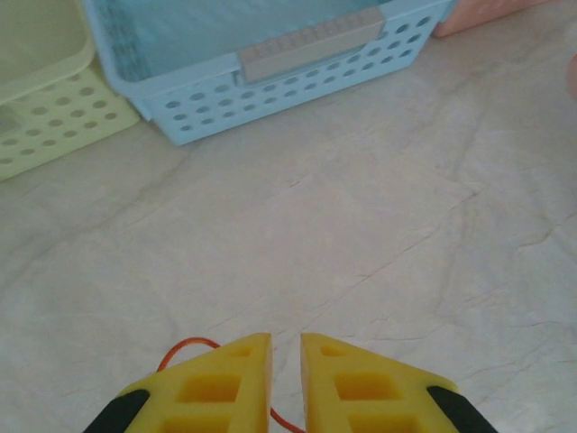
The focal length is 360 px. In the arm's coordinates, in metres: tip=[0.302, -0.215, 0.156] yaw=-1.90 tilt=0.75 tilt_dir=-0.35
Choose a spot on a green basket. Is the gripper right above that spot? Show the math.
Green basket: pixel (54, 117)
Going straight down, the gripper lands at: (281, 335)
Gap right in the picture ≈ -0.137 m
Gap up in the picture ≈ 0.128 m
Picture right, in the arm's axes = (cos(yaw), sin(yaw)) = (cos(-1.90), sin(-1.90)) = (-0.323, -0.946)
Picture up, in the arm's axes = (-sin(yaw), cos(yaw)) = (0.946, -0.323)
Move = gap right × picture right + gap up × picture up = -0.137 × (-0.323, -0.946) + 0.128 × (0.946, -0.323) = (0.165, 0.088) m
Target = tip + move = (0.302, -0.215) + (0.165, 0.088) = (0.467, -0.127) m
Length of the move = √(0.165² + 0.088²) = 0.187 m
Lined up (within 0.02 m)? 0.187 ≥ 0.02, so no
